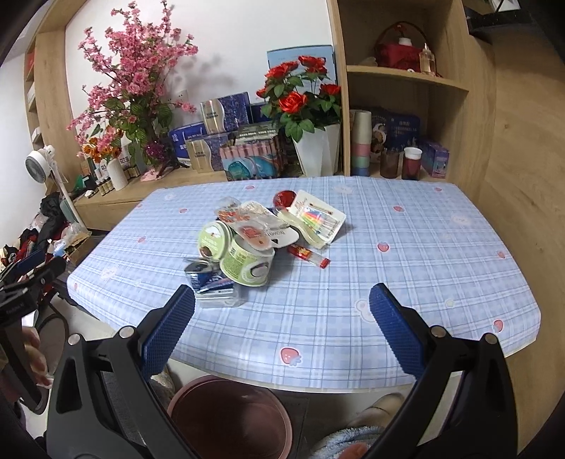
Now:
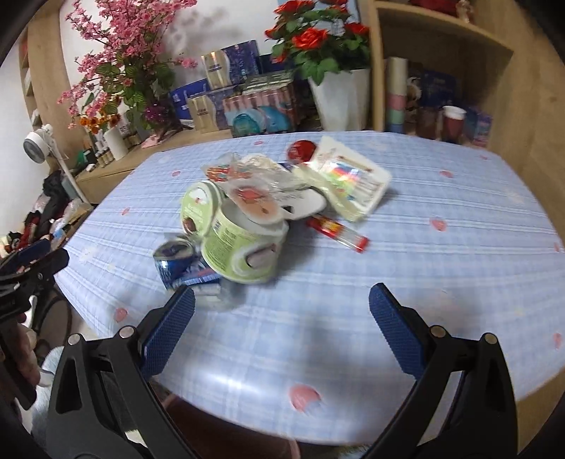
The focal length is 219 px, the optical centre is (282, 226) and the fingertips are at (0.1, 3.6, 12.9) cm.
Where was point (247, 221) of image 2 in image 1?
[251, 248]
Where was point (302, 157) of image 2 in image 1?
[284, 204]
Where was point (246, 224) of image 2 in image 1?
[250, 250]
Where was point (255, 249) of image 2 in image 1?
[256, 265]
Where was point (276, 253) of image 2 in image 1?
[268, 268]
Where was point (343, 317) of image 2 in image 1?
[312, 307]
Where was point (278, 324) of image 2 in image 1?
[270, 313]
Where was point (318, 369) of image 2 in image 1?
[298, 337]
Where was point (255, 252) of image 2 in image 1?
[256, 267]
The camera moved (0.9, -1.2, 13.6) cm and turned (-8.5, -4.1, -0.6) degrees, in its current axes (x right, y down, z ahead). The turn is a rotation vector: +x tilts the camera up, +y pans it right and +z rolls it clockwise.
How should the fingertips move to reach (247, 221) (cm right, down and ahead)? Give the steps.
Match in image 1: (251, 248)
Lens distortion: small
Corrected for the turn = (251, 248) rotated by (8.5, 4.1, 0.6) degrees = (267, 215)
Parallax in x = 267 − 247 = 20 px
Pixels from centre = 267 − 282 = -15 px
Depth = (focal length × move right − pixels from centre × move ahead) ÷ parallax = (219 × 0.9 − (-15) × 13.6) ÷ 20 = (197.1 − (-204)) ÷ 20 = 401.1 ÷ 20 = 20.1 cm
Right of the camera = (x − centre x) × depth ÷ focal length = (247 − 282) × 20.1 ÷ 219 = -3.2 cm
Down from the camera = (y − centre y) × depth ÷ focal length = (221 − 226) × 20.1 ÷ 219 = -0.5 cm
From the fingertips = (right, down, depth) − fingertips = (-3.2, -0.5, 20.1) − (0.1, 3.6, 12.9) = (-3.3, -4.1, 7.2) cm
Between the fingers? no
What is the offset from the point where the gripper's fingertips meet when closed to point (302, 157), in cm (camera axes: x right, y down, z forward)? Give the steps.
Match in image 1: (284, 204)
Lens distortion: too large to triangulate
Depth ≈ 33.9 cm
Right of the camera ≈ 3.1 cm
Down from the camera ≈ -11.2 cm
From the fingertips = (right, down, depth) − fingertips = (3.1, -11.2, 33.9) − (0.1, 3.6, 12.9) = (3.0, -14.8, 21.0) cm
Between the fingers? no
